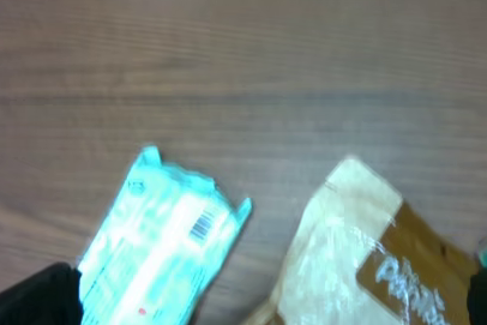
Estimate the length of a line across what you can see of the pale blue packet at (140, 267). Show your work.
True size ≈ 6.7 cm
Endpoints: (92, 241), (198, 298)
Size in the image = √((198 − 92)² + (298 − 241)²) = 120 px
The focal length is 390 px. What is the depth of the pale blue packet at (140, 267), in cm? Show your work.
Distance = focal length × true size ÷ size in the image = 390 × 6.7 ÷ 120 = 21.8 cm
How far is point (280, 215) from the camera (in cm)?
24.7
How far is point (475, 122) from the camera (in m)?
0.256
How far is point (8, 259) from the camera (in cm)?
24.9
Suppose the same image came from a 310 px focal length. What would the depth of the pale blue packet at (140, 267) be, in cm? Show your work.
Distance = focal length × true size ÷ size in the image = 310 × 6.7 ÷ 120 = 17.3 cm
